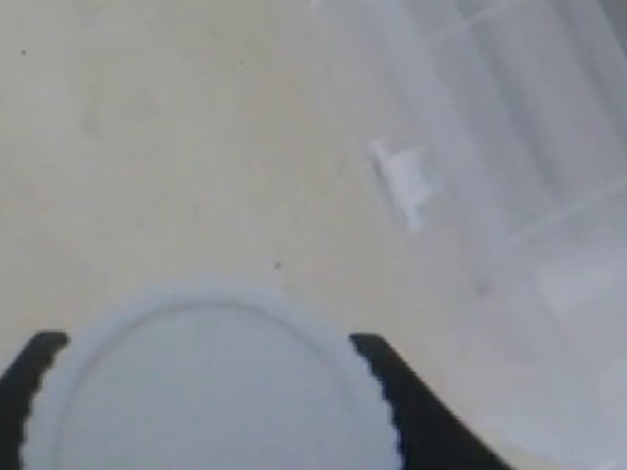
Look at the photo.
Q: Which one is more in the foreground, the spot at <252, 377> or the spot at <286, 45>? Use a full sentence.
A: Of the two, the spot at <252, 377> and the spot at <286, 45>, the one nearest the camera is the spot at <252, 377>.
Q: Is the spot at <579, 267> less than 200 mm from the camera?
A: Nope.
Q: Which is the closer of the two, the spot at <138, 333> or the spot at <579, 190>? Use a full sentence.
A: Of the spot at <138, 333> and the spot at <579, 190>, nearest the camera position is the spot at <138, 333>.
Q: Distance from camera to the spot at <329, 172>: does it exceed 200 mm?
A: Yep.
Q: Work out how far the spot at <81, 285> is from the camera's viewpoint. Use a full sentence.
A: The estimated depth of the spot at <81, 285> from the camera is 389 mm.
Q: Next, the distance between the spot at <81, 285> and the spot at <138, 333>. Use a full sentence.
A: The Euclidean distance from the spot at <81, 285> to the spot at <138, 333> measures 316 mm.
